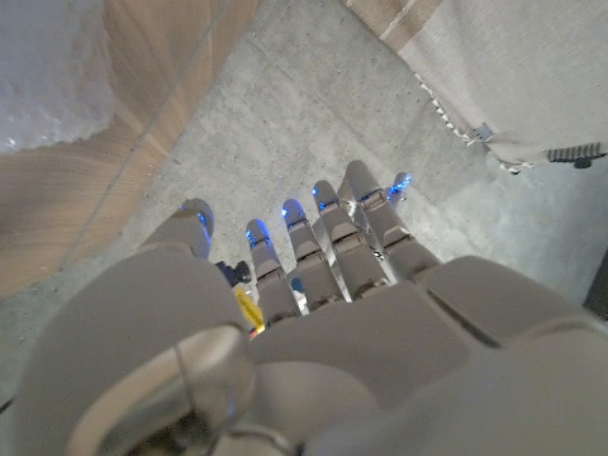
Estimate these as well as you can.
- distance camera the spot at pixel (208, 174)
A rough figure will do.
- Estimated at 65 centimetres.
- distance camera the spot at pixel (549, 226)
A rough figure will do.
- Estimated at 104 centimetres.
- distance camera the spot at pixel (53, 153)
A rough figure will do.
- Estimated at 22 centimetres.
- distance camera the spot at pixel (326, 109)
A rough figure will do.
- Estimated at 73 centimetres.
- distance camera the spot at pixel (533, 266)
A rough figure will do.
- Estimated at 104 centimetres.
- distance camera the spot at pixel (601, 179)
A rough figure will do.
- Estimated at 112 centimetres.
